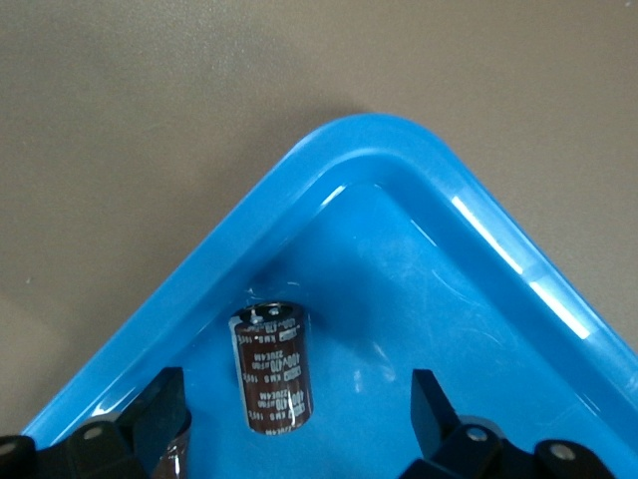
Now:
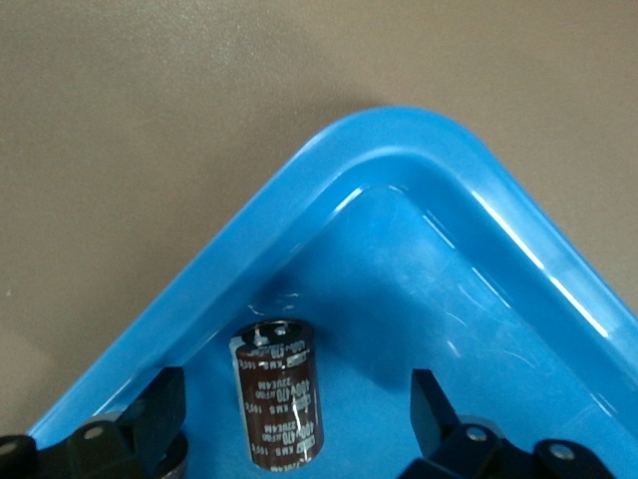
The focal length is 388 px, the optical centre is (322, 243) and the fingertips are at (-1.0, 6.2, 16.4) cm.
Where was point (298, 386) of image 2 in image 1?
[289, 358]
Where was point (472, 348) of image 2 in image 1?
[445, 327]
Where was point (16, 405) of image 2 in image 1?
[34, 384]
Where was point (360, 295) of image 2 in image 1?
[345, 280]
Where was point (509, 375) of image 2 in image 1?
[479, 351]
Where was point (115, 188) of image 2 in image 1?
[125, 185]
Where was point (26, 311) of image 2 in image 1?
[44, 297]
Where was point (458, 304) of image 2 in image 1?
[432, 288]
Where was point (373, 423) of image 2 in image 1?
[358, 395]
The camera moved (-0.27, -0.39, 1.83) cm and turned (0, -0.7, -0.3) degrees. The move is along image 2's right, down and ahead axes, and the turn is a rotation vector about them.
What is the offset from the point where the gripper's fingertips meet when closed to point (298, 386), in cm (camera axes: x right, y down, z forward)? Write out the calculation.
In image 1: (289, 358)
Lens distortion: small
Without the rotation = (289, 358) rotated by (0, 0.7, 0.3) degrees = (293, 358)
Disparity in y = 358 − 386 = -28 px
Pixels from centre = 358 − 243 = 115 px
Depth = (focal length × move down − pixels from centre × move ahead) ÷ disparity = (388 × (-0.39) − 115 × 1.83) ÷ (-28) = (-151.32 − 210.45) ÷ (-28) = -361.77 ÷ (-28) = 12.9 cm
Right of the camera = (x − centre x) × depth ÷ focal length = (298 − 322) × 12.9 ÷ 388 = -0.8 cm
Down from the camera = (y − centre y) × depth ÷ focal length = (386 − 243) × 12.9 ÷ 388 = 4.8 cm
From the fingertips = (right, down, depth) − fingertips = (-0.8, 4.8, 12.9) − (-1.0, 6.2, 16.4) = (0.2, -1.4, -3.5) cm
Between the fingers? maybe
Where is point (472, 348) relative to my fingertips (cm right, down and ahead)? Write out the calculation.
In image 1: (445, 327)
Lens distortion: small
Without the rotation = (445, 327) rotated by (0, 0.7, 0.3) degrees = (450, 328)
Disparity in x = 450 − 472 = -22 px
Pixels from centre = 450 − 322 = 128 px
Depth = (focal length × move right − pixels from centre × move ahead) ÷ disparity = (388 × (-0.27) − 128 × 1.83) ÷ (-22) = (-104.76 − 234.24) ÷ (-22) = -339 ÷ (-22) = 15.4 cm
Right of the camera = (x − centre x) × depth ÷ focal length = (472 − 322) × 15.4 ÷ 388 = 6.0 cm
Down from the camera = (y − centre y) × depth ÷ focal length = (348 − 243) × 15.4 ÷ 388 = 4.2 cm
From the fingertips = (right, down, depth) − fingertips = (6.0, 4.2, 15.4) − (-1.0, 6.2, 16.4) = (7.0, -2.0, -1.0) cm
Between the fingers? no
